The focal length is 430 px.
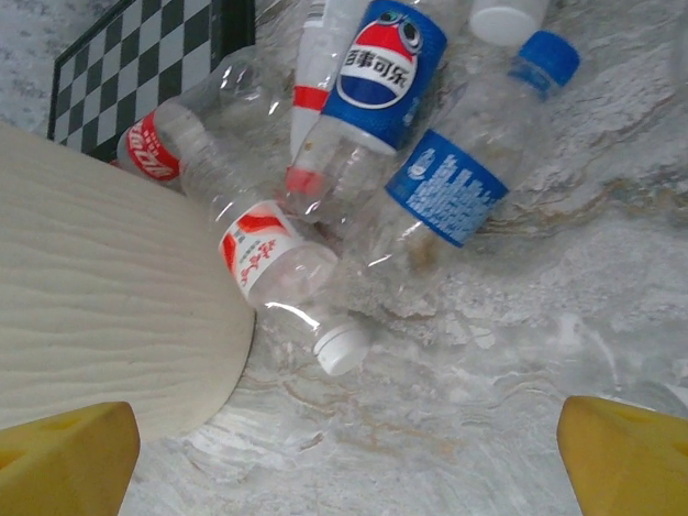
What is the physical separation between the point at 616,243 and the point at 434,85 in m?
0.157

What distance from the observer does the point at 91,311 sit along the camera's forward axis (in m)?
0.250

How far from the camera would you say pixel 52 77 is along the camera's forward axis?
2.162 ft

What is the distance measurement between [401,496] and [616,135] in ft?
0.804

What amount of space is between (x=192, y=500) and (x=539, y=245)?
353 millimetres

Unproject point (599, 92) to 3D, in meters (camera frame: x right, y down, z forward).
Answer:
(0.142, -0.092, 0.237)

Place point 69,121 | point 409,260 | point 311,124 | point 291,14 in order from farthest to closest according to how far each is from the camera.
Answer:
1. point 69,121
2. point 291,14
3. point 311,124
4. point 409,260

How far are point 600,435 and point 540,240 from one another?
18.1 centimetres

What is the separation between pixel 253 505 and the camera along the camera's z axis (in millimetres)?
334

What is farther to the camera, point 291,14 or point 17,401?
point 291,14

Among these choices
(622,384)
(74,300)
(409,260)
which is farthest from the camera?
(409,260)

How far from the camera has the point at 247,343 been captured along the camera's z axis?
0.358 meters

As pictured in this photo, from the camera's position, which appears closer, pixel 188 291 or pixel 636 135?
pixel 636 135

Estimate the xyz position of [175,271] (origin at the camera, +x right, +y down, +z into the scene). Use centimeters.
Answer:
(-11.8, 0.9, 29.9)

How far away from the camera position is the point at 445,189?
22.0 centimetres

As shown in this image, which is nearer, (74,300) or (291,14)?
(74,300)

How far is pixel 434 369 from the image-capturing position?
0.268 meters

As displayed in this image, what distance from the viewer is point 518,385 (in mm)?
238

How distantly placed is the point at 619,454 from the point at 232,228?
26.2 cm

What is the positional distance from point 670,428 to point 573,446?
20mm

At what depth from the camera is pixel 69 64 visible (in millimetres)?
576

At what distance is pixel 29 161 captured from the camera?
24.0 cm

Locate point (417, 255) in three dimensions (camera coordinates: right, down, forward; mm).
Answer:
(49, -1, 286)
